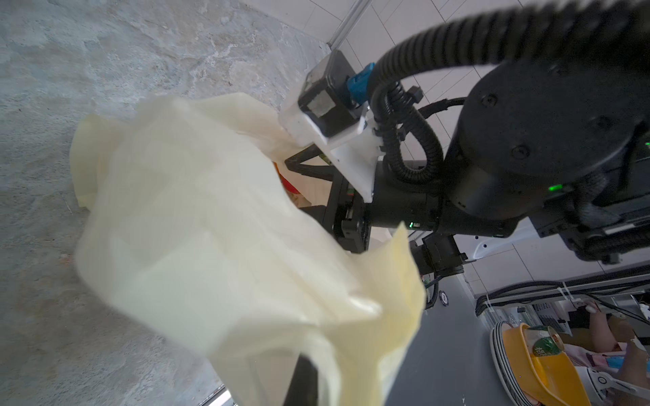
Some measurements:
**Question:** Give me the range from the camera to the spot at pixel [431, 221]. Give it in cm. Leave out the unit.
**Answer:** 17.6

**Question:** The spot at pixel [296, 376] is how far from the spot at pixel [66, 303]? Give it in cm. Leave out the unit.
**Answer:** 26.2

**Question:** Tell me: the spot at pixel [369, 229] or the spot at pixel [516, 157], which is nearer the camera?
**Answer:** spot at pixel [516, 157]

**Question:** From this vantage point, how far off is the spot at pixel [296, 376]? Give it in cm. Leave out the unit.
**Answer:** 6.3

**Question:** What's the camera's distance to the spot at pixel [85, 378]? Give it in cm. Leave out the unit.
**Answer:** 19.3

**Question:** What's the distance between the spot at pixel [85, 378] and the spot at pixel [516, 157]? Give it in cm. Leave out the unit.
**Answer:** 33.7

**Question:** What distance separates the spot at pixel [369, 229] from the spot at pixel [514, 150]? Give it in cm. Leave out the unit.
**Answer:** 12.3

